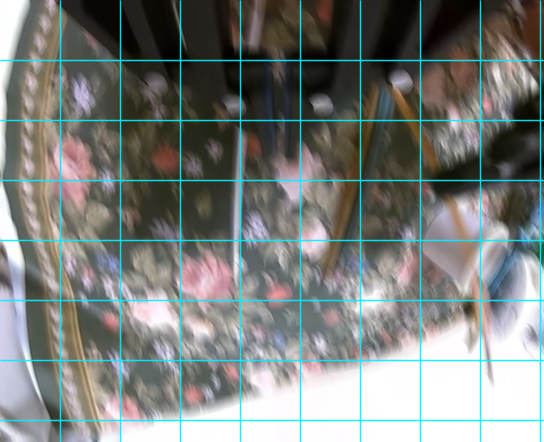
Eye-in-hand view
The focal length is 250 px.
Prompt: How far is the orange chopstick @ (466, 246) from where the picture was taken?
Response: About 21 cm.

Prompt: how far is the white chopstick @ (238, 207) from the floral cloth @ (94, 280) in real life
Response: My estimate is 16 cm.

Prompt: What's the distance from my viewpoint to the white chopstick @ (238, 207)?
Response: Somewhere near 20 cm.

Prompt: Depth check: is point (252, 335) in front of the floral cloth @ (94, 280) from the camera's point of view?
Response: no

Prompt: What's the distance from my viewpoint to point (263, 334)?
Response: Looks like 28 cm.

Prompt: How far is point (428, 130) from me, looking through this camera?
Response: Estimated at 22 cm.

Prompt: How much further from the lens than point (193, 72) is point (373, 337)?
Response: Something like 29 cm.

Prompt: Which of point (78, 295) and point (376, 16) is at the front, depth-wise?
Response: point (376, 16)

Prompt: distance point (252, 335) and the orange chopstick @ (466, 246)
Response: About 27 cm.

